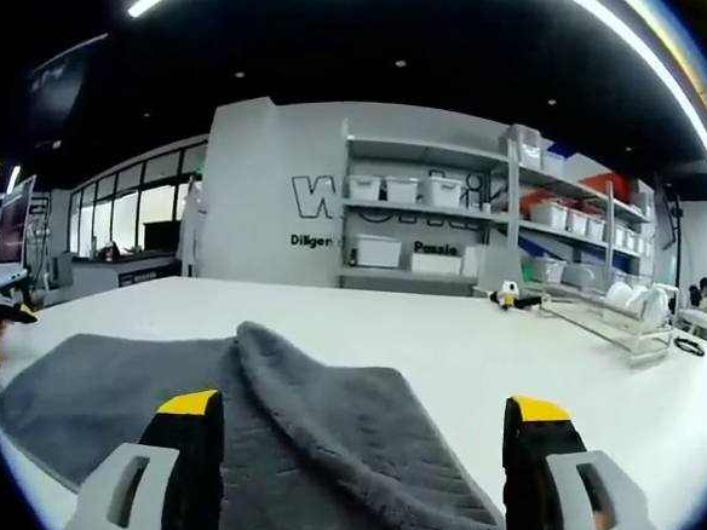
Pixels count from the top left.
Which lies at a shorter distance from the camera: point x=214, y=355 or point x=532, y=176?
Answer: point x=214, y=355
How far away does point x=154, y=376 sit from the point where this was shot (metres)?
Answer: 0.24
Is point x=398, y=282 nearer than 1 m to the camera or not? Return a boolean.
Answer: false
Let me know the depth of point x=375, y=213. I need it in metres.
Answer: 2.60
Taking depth into account, what's the distance between point x=375, y=213 and point x=164, y=275 (metres)?
Answer: 2.35
Estimate depth: point x=411, y=237. I need it in metres.
Answer: 2.61
distance camera point x=164, y=275
I need it in metres.
Answer: 2.13
